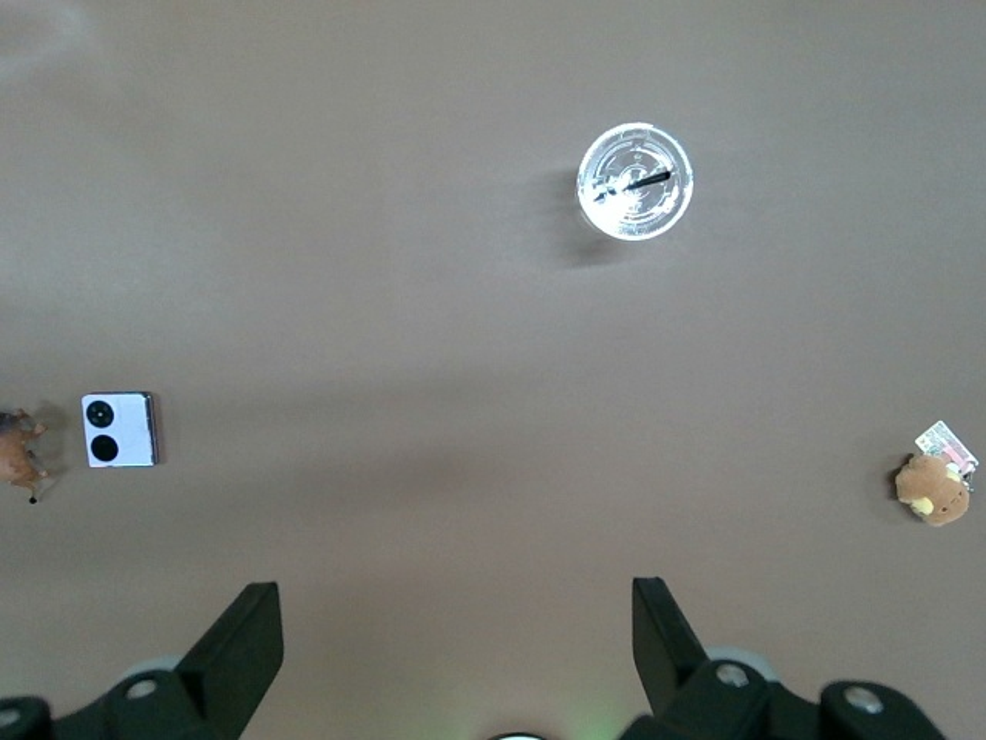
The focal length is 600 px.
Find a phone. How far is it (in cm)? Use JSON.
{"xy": [122, 430], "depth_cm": 67.6}
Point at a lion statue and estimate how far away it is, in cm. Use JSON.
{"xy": [19, 447], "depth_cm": 67.6}
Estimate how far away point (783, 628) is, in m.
0.709
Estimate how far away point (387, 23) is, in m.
0.620
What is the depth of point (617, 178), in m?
0.510
